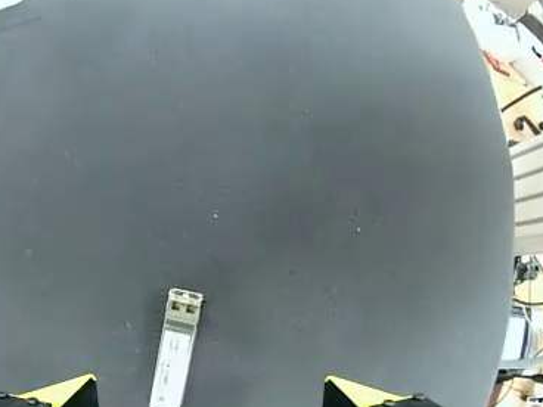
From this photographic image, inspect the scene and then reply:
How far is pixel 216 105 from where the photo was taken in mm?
149

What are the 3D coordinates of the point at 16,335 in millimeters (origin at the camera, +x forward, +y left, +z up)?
(106, 127, -61)

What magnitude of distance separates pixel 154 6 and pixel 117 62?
5.3cm

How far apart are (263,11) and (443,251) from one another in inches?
6.83

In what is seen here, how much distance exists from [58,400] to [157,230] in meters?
0.084

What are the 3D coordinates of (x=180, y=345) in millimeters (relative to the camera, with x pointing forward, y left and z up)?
(112, 36, -57)

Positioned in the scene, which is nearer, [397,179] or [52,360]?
[52,360]

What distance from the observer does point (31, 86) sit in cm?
14.1

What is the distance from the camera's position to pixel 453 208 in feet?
0.516

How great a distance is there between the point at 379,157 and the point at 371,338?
0.295 ft

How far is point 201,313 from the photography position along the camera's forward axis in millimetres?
124

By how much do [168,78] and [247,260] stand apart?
103mm

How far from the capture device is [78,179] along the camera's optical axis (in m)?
0.131

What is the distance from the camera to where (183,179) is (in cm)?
13.8

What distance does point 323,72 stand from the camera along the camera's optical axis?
164mm

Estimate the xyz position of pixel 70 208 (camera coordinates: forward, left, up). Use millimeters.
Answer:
(127, 95, 1)

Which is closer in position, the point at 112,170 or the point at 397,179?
the point at 112,170

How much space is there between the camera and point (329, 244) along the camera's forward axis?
0.460 ft

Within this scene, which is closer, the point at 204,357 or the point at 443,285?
the point at 204,357

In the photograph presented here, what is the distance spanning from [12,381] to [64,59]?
0.632ft

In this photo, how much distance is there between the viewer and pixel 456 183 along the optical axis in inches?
6.36
